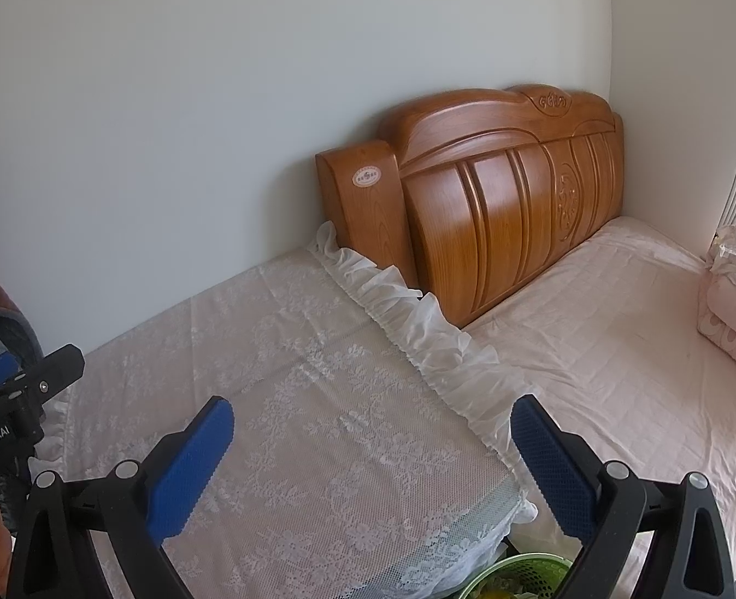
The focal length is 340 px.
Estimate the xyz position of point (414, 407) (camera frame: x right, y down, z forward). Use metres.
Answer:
(0.056, 0.129, 0.388)

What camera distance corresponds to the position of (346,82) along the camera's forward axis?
575 mm

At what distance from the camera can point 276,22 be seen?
445 mm

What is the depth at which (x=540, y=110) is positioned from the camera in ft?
2.517

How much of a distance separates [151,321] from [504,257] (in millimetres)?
851

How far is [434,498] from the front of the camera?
0.300 m

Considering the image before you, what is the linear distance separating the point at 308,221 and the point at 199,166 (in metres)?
0.258

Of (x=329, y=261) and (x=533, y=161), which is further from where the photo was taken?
(x=533, y=161)

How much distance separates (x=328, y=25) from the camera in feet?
1.614

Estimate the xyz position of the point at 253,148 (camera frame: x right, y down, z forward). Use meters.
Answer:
(-0.212, -0.280, 0.556)

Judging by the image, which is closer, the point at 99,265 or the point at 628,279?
the point at 99,265

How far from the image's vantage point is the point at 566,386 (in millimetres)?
699

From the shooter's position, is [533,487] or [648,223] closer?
[533,487]

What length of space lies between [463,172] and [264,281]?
486mm

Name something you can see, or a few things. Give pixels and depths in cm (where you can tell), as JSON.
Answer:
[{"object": "pink sheet", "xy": [646, 382], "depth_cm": 65.4}, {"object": "wooden headboard", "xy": [487, 213], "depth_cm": 74.4}, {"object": "lace-covered table", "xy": [318, 410]}]

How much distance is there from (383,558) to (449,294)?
60.2 cm

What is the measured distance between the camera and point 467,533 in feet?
0.900

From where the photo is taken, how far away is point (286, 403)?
41.0 cm
